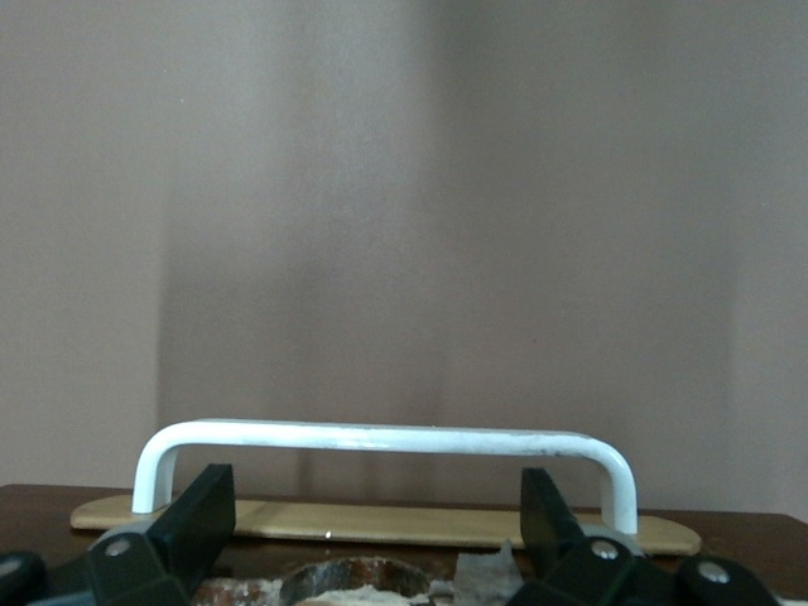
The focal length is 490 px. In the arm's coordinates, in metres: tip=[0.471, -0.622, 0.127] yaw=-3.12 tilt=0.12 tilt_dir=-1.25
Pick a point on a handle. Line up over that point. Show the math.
Handle: pixel (379, 438)
Where the gripper would land: (399, 417)
Gap right in the picture ≈ 0.000 m
Gap up in the picture ≈ 0.017 m (as if seen from straight overhead; perspective puts the point's pixel below the landing spot)
Picture right, in the arm's axes = (cos(yaw), sin(yaw)) = (cos(-3.12), sin(-3.12)) = (-1.000, -0.022)
Picture up, in the arm's axes = (-sin(yaw), cos(yaw)) = (0.022, -1.000)
Move = gap right × picture right + gap up × picture up = 0.000 × (-1.000, -0.022) + 0.017 × (0.022, -1.000) = (0.000, -0.017) m
Goal = tip + move = (0.471, -0.622) + (0.000, -0.017) = (0.471, -0.639) m
Length of the move = √(0.000² + (-0.017)²) = 0.017 m
Already lined up (within 0.02 m)? 0.017 < 0.02, so yes
